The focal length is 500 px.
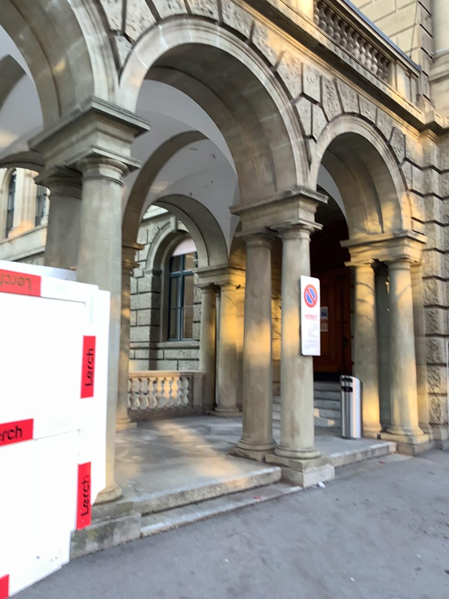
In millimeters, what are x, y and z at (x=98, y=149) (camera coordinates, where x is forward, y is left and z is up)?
(4453, 1122, 1281)

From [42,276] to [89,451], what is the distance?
1466mm

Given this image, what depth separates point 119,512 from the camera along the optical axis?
4.17 m

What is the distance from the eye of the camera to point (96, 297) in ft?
13.4

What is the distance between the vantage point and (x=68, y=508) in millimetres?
3797

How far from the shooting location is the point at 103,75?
15.0 ft

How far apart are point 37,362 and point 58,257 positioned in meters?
1.53

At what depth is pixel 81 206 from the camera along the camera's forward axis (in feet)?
14.8

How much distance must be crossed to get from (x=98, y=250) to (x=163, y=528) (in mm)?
2488

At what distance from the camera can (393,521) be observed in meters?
4.57

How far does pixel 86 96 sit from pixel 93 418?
2882mm

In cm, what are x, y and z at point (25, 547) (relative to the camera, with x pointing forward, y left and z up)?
(342, 136, -175)

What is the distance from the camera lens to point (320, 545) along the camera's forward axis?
4.05 metres

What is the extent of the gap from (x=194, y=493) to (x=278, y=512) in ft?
2.74

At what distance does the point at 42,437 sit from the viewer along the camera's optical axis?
355 cm

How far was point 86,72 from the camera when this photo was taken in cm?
456

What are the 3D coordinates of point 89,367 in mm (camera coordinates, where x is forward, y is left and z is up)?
(4004, 1084, -598)
